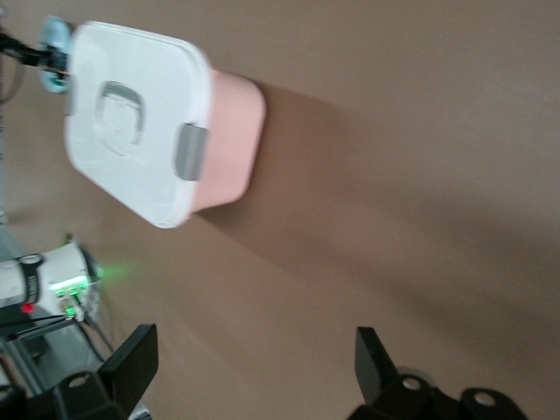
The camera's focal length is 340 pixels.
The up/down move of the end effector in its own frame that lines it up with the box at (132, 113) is 15.8 cm up.
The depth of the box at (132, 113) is 45.7 cm.
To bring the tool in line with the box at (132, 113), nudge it left.
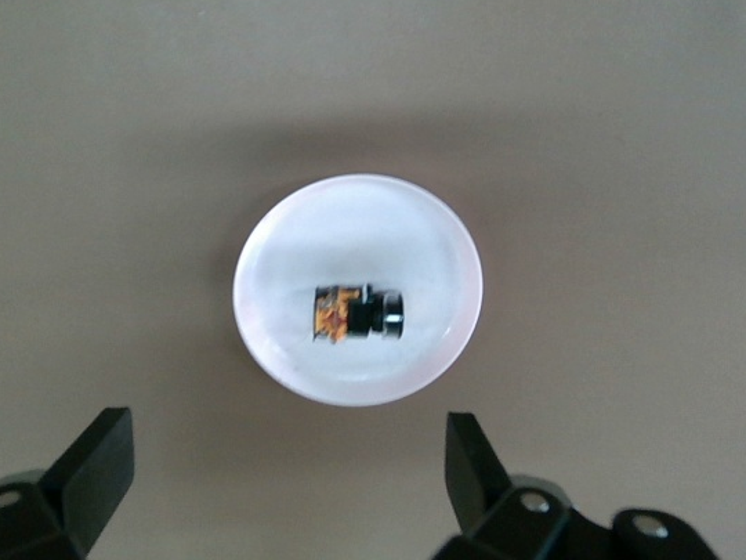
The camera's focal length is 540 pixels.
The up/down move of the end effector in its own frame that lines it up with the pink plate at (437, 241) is 2.3 cm up.
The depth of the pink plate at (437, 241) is 40.3 cm.
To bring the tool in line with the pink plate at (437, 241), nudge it right.
